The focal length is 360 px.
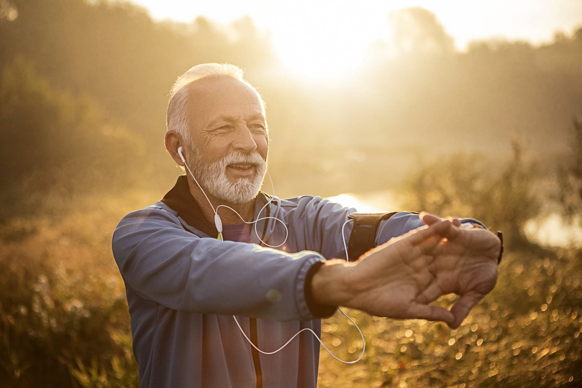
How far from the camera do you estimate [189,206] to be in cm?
195

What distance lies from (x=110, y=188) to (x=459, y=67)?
3627cm

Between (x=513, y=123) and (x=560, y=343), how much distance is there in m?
38.6

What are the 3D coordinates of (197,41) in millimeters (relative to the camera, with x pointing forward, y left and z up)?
(42156, 10913, 17750)

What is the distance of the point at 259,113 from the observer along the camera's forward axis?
2.21 metres

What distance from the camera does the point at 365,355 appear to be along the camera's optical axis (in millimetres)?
4449

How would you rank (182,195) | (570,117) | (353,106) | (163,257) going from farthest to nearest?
1. (353,106)
2. (570,117)
3. (182,195)
4. (163,257)

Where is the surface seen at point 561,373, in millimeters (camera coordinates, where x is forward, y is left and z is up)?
(3252, -2427, -1610)

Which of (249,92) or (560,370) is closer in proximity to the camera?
(249,92)

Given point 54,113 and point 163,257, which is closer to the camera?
point 163,257

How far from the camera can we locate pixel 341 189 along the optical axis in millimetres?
30891

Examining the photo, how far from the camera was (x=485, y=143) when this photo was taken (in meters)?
42.5

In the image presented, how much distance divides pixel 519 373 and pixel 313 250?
2605 mm

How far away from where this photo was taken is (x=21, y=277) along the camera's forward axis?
558 centimetres

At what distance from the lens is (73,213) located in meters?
13.2

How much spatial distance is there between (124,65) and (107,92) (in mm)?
3036

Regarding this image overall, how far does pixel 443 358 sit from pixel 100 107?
3389 cm

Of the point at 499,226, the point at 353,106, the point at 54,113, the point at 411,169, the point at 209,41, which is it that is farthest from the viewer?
the point at 353,106

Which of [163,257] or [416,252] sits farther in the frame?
[163,257]

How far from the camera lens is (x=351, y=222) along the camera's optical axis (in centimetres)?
192

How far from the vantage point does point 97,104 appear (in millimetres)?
29531

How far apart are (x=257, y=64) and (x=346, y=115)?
18641 mm

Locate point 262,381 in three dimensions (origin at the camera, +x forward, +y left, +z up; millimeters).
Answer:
(1783, 139, -922)
